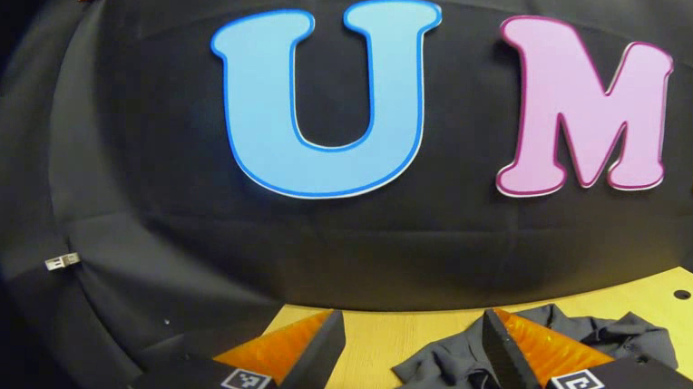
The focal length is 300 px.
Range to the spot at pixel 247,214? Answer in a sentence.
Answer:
Judging by eye, the spot at pixel 247,214 is 0.478 meters from the camera.
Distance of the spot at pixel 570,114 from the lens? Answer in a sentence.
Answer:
The distance from the camera to the spot at pixel 570,114 is 0.301 meters.
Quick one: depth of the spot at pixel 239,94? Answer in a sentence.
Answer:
Relative to the camera, the spot at pixel 239,94 sits at a depth of 0.388 meters.
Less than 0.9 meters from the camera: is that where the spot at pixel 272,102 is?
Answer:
Yes
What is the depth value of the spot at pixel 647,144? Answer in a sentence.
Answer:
Measured from the camera, the spot at pixel 647,144 is 0.274 meters away.
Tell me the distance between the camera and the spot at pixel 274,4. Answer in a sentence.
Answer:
From where the picture was taken, the spot at pixel 274,4 is about 0.340 meters away.
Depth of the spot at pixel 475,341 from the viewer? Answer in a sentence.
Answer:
From where the picture was taken, the spot at pixel 475,341 is about 0.414 meters away.
